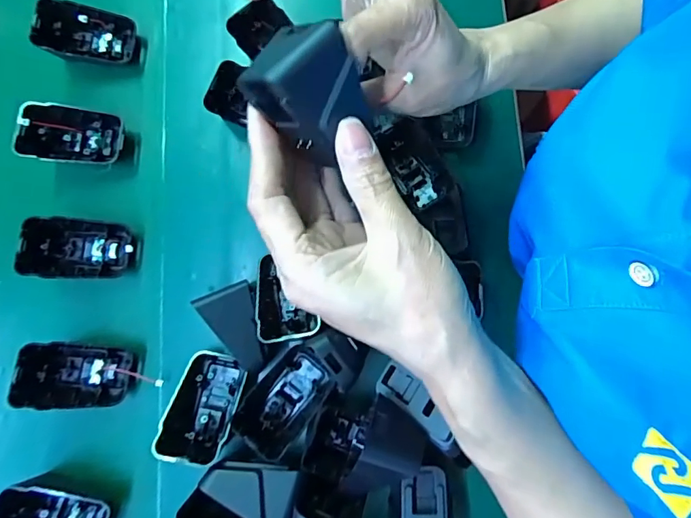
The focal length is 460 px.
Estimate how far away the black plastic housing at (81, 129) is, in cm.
36.4
